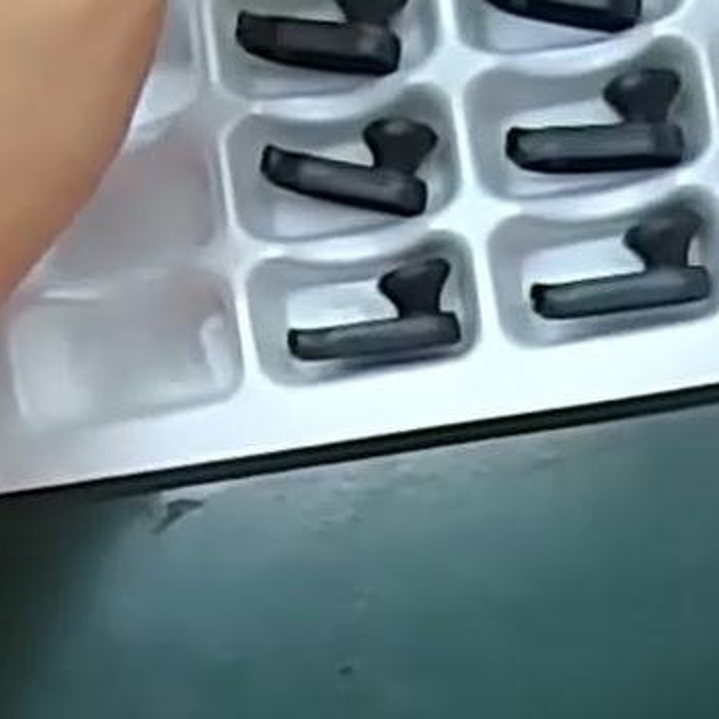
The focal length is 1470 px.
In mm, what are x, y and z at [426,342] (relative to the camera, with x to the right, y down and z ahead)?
(14, -3, 311)

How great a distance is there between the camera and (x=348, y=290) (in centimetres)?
31.8

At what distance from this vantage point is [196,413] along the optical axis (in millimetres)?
315

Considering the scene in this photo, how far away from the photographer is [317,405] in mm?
307

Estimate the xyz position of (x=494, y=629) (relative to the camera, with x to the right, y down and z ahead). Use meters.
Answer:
(0.029, 0.058, 0.312)

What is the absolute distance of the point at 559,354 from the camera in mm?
300

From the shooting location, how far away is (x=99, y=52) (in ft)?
0.85

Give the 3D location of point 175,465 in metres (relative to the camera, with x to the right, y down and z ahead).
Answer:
(-0.039, 0.022, 0.312)

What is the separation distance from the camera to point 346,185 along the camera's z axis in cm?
31.6

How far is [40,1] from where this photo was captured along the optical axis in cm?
24.5

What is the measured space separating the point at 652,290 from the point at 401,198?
0.06m

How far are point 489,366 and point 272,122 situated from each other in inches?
2.76

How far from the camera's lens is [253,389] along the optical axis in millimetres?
310

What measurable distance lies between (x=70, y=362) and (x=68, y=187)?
74mm

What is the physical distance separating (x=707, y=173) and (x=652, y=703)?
0.361ft

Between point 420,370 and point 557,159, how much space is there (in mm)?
52

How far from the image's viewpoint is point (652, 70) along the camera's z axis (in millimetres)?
307

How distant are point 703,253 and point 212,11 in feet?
0.38
